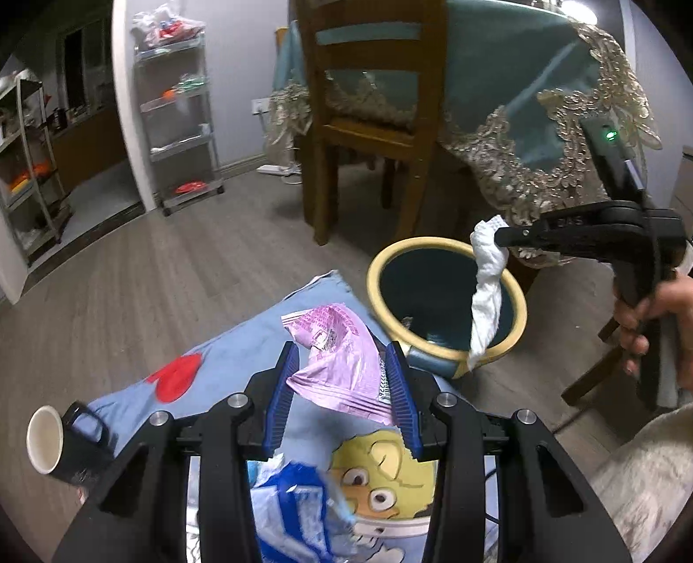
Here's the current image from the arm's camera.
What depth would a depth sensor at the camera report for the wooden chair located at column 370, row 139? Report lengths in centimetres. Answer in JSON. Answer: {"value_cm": 56.1}
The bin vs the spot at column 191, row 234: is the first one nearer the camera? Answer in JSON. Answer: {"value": true}
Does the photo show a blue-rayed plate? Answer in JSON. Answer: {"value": false}
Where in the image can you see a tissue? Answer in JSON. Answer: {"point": [487, 296]}
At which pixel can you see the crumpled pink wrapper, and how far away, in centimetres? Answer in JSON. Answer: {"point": [342, 349], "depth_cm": 11.0}
